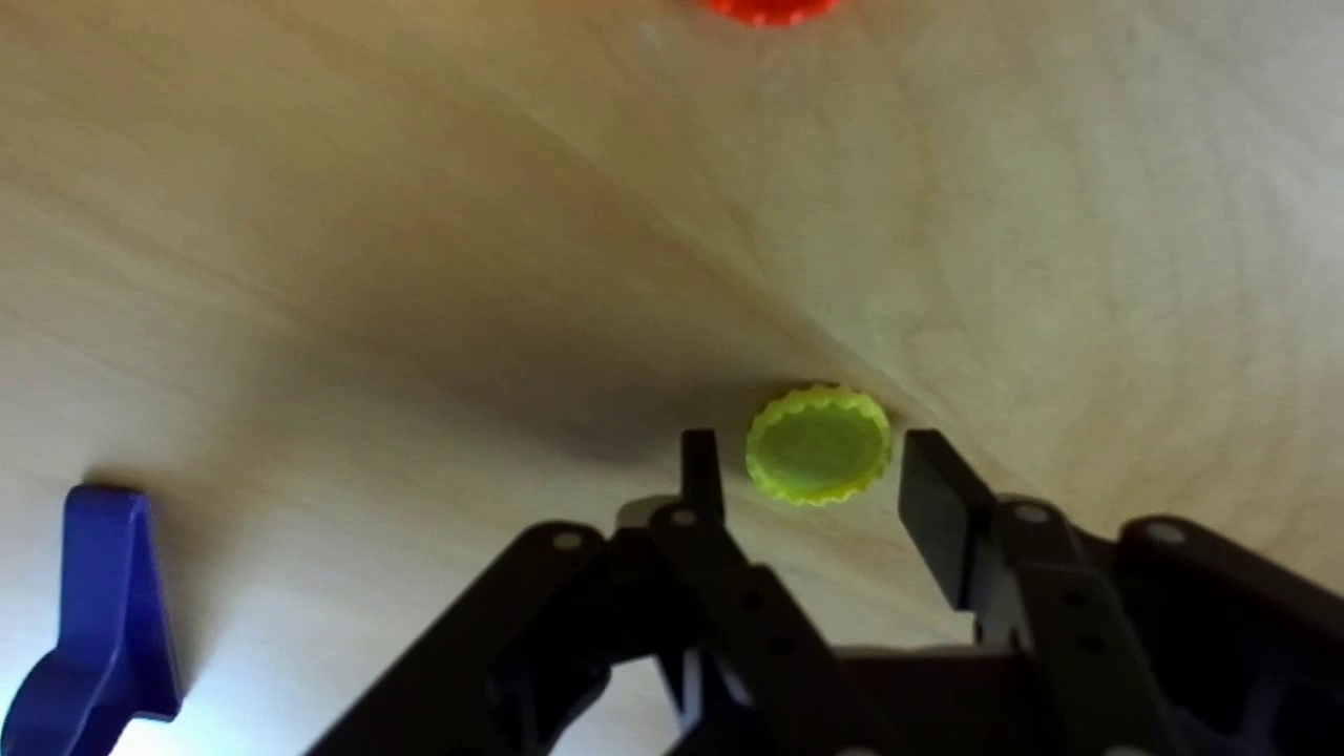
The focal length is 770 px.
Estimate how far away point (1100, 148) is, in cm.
13.1
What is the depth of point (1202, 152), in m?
0.131
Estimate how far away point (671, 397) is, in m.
0.165
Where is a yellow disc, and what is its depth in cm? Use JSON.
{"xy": [819, 439], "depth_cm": 16.6}
